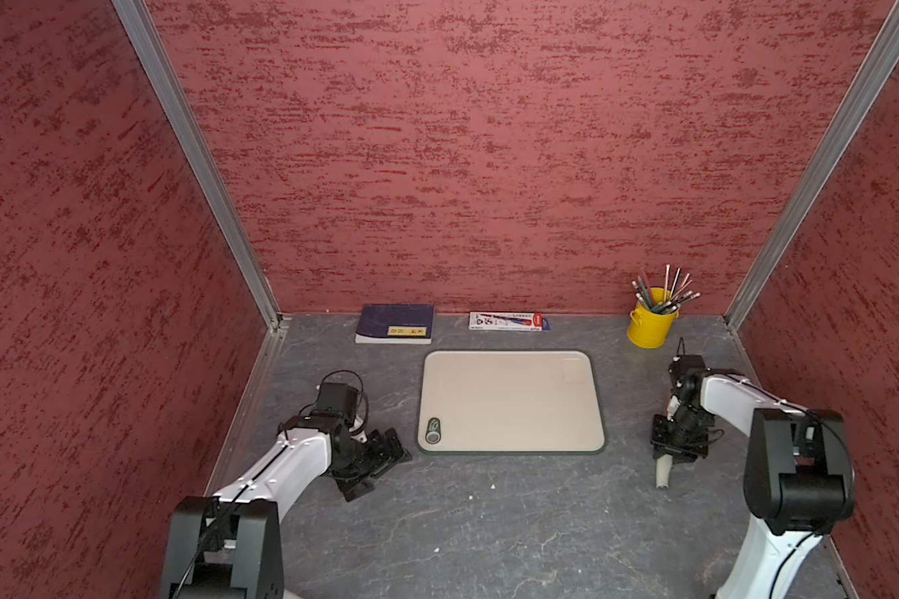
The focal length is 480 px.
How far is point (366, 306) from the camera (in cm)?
123.2
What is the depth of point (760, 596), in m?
0.61
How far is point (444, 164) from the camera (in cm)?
94.7
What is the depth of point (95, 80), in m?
0.69
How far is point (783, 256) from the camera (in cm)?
108.2
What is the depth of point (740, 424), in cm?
64.8
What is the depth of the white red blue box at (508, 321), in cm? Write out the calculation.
Edges: (466, 321), (549, 321)
Physical size ≈ 21.1 cm
Size in the image = 549 - 466 = 83 px
Distance from the camera = focal length · physical size / size in the image = 480 · 21.1 / 83 = 122.0 cm
